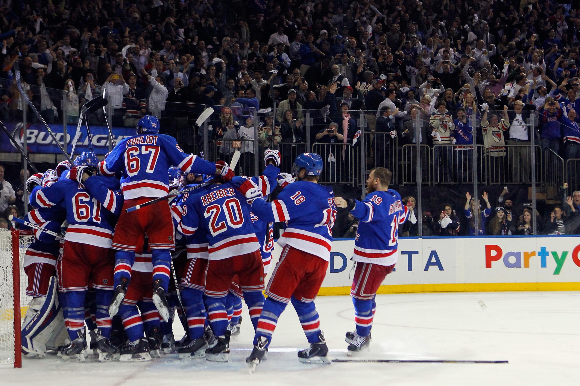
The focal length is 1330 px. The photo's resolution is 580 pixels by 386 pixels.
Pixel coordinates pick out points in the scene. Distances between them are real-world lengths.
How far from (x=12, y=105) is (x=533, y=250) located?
7.82 m

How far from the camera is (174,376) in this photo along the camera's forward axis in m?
8.04

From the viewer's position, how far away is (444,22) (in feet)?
88.1

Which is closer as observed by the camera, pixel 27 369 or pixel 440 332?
pixel 27 369

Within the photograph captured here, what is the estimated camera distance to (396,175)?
56.3 feet

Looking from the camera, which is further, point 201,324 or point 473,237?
point 473,237

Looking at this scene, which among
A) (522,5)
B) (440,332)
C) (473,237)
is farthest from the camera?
(522,5)

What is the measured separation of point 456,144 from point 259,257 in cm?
850

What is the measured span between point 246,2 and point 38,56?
7525 millimetres

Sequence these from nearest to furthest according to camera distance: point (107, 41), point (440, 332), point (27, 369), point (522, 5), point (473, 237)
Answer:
point (27, 369) → point (440, 332) → point (473, 237) → point (107, 41) → point (522, 5)

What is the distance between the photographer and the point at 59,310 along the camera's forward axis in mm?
9712

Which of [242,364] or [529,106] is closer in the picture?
[242,364]

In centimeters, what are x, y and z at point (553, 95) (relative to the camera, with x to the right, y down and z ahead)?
(448, -167, 2267)

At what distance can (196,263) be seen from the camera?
949cm

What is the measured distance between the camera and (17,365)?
8.74 m

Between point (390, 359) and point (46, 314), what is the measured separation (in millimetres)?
2448

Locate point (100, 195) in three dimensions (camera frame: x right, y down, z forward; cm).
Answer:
(-132, 2, 928)

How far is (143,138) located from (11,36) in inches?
433

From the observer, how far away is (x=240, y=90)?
19.8m

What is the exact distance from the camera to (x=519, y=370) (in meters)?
8.38

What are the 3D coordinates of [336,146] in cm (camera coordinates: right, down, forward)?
(57, -57, 1658)

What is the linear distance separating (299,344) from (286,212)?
2102 mm

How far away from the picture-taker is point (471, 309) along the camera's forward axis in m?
14.5
